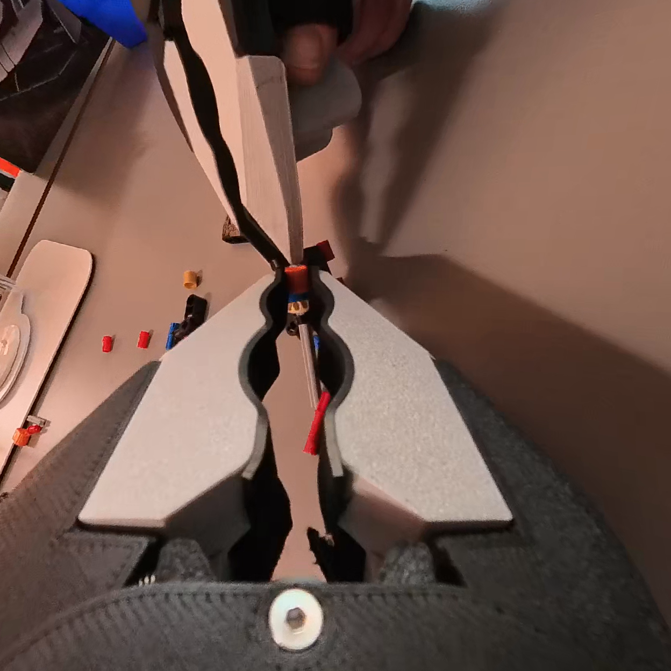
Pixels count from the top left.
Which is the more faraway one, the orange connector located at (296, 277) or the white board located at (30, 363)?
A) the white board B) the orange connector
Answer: A
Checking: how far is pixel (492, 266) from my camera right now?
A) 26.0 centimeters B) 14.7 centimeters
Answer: B
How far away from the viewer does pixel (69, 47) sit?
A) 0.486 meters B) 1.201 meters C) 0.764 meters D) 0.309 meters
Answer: A
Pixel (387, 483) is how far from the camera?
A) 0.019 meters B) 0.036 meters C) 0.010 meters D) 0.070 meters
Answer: D
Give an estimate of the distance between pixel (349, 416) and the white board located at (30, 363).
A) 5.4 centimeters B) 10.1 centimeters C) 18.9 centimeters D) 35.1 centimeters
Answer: D
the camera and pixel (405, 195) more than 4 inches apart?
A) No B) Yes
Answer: B
